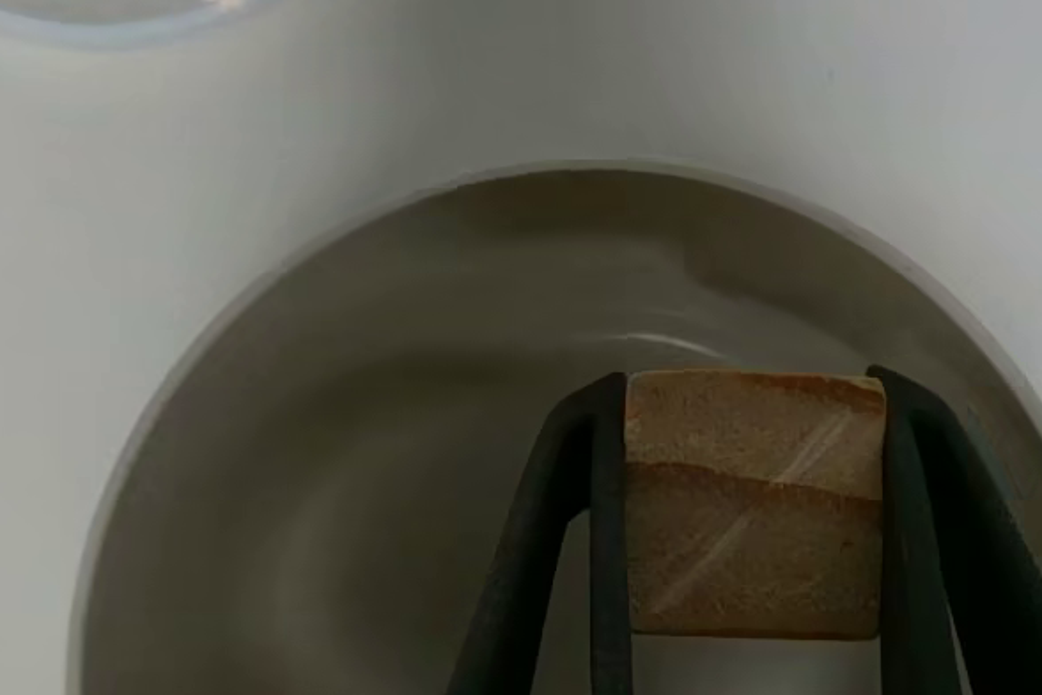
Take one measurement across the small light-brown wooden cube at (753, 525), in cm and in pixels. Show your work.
Physical size ≈ 2.8 cm
Edge pixels: (751, 638), (756, 374)
Apparent size = √((756 - 751)² + (638 - 374)²) = 264 px
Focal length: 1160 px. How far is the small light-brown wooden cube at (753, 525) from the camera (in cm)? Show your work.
Depth = focal length × physical size / apparent size = 1160 × 2.8 / 264 = 12.3 cm
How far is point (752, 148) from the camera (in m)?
0.20
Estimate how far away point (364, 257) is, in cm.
14.8
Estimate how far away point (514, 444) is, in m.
0.18
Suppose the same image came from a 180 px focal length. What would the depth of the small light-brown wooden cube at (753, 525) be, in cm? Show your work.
Depth = focal length × physical size / apparent size = 180 × 2.8 / 264 = 1.9 cm
